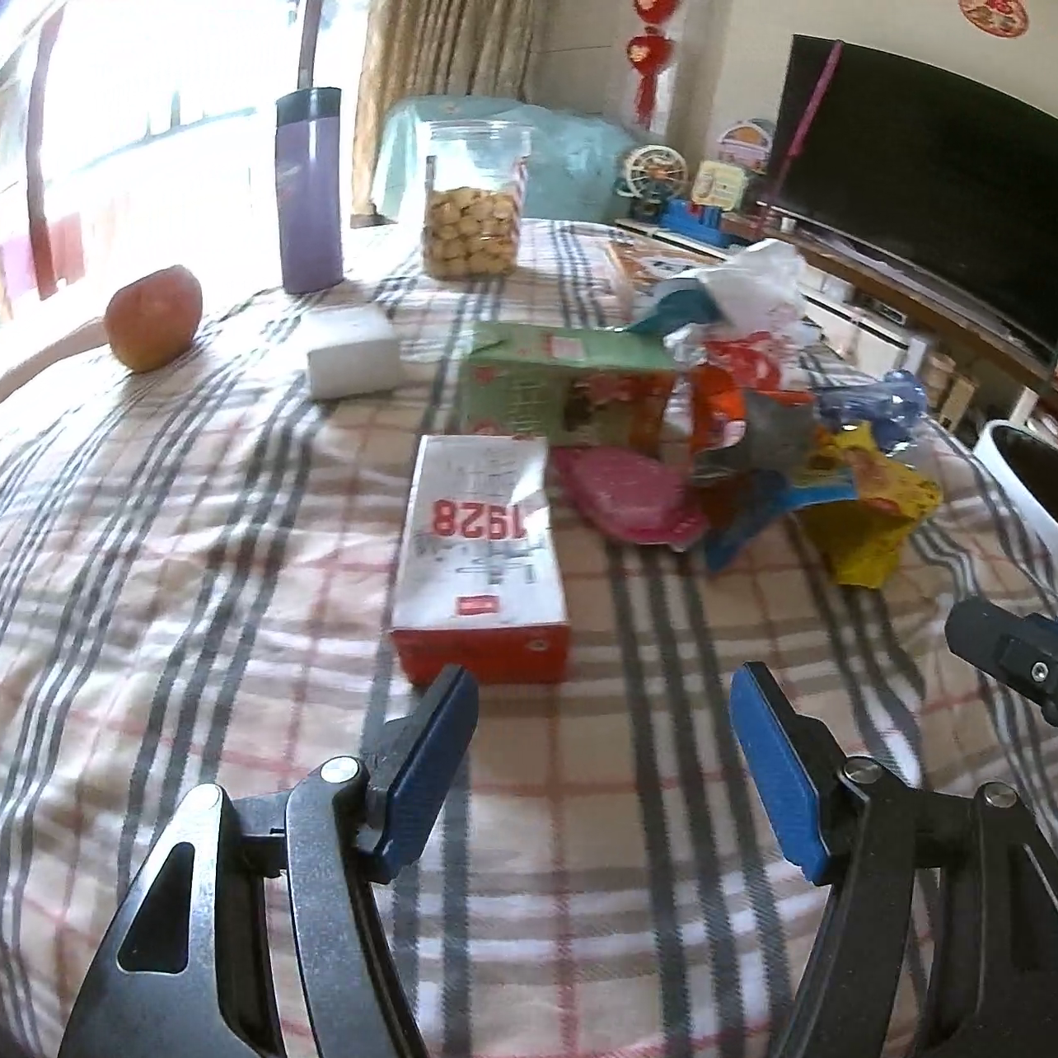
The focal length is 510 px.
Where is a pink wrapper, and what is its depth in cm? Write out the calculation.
Location: (624, 495)
Endpoints: (563, 487), (699, 506)
Size in the image = √((699 - 563)² + (506 - 487)²) = 137 px
Real size ≈ 5.5 cm
Distance from the camera = focal length · real size / size in the image = 510 · 5.5 / 137 = 20.5 cm
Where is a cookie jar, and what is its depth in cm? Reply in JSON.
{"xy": [470, 206], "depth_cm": 35.2}
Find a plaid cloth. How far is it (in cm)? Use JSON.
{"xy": [213, 578], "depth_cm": 15.2}
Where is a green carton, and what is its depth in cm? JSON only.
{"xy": [566, 387], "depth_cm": 19.5}
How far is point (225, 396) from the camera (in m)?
0.223
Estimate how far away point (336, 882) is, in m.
0.049
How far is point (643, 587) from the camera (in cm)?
18.1
